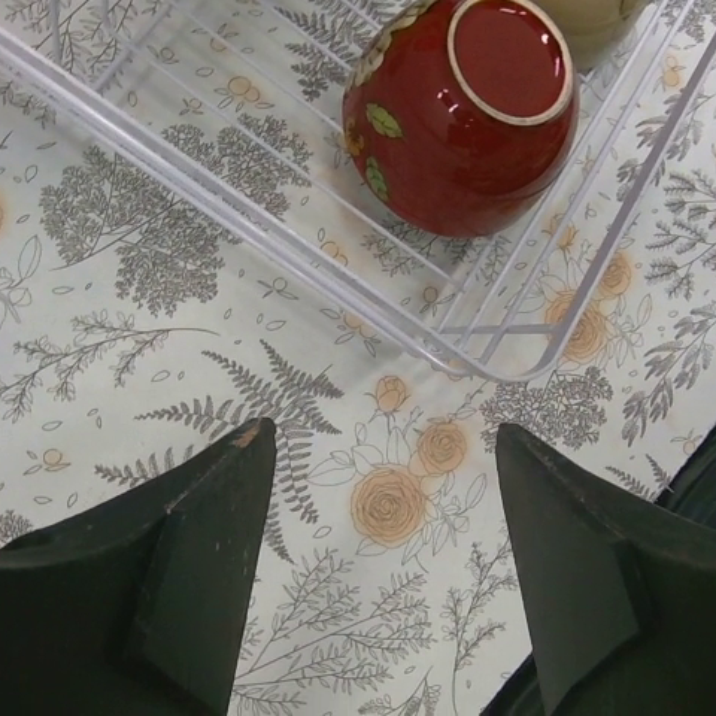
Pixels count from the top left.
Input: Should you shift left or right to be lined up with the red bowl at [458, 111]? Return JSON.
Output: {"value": "right"}
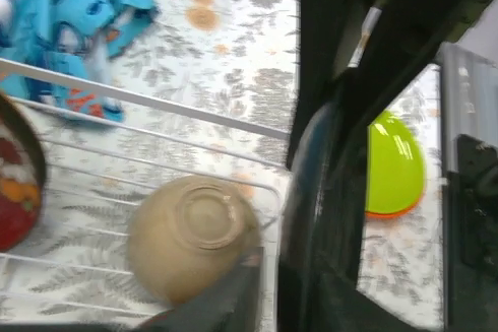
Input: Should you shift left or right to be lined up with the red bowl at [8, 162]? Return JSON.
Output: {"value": "left"}
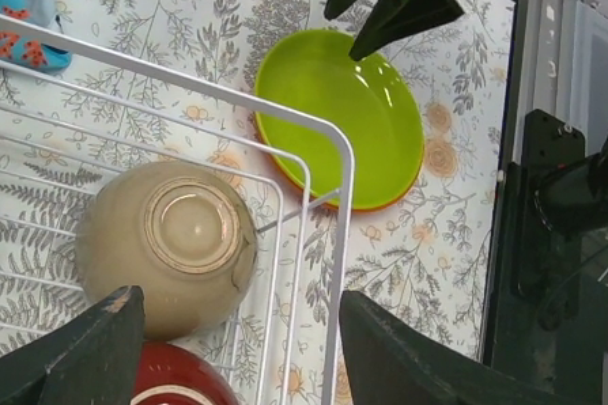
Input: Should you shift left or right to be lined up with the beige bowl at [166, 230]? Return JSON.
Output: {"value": "left"}
